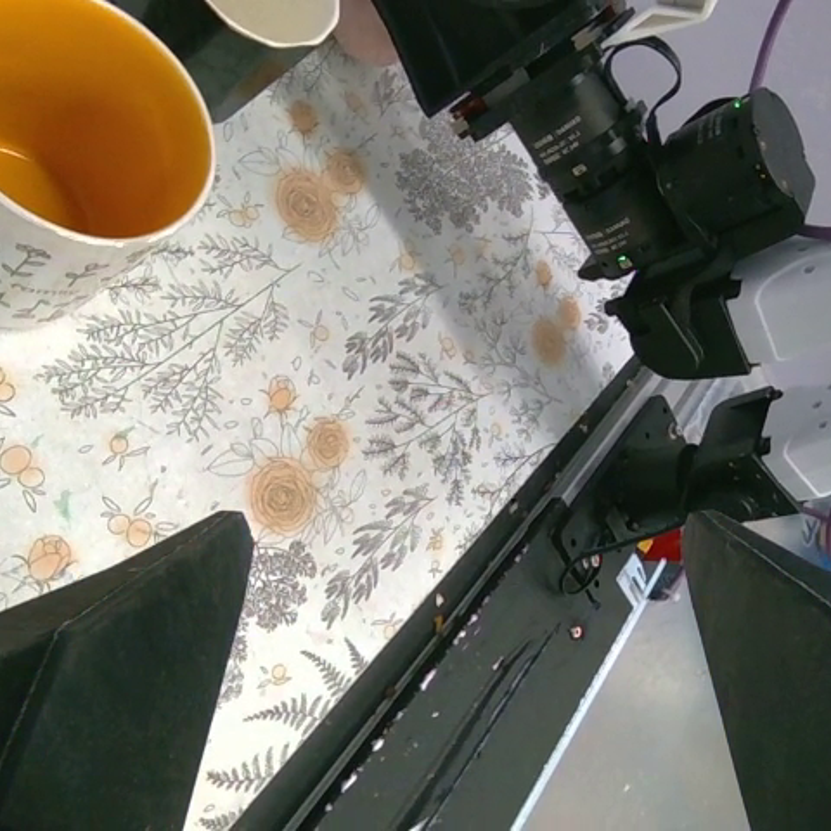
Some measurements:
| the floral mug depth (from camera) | 32.3cm |
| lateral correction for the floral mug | Left |
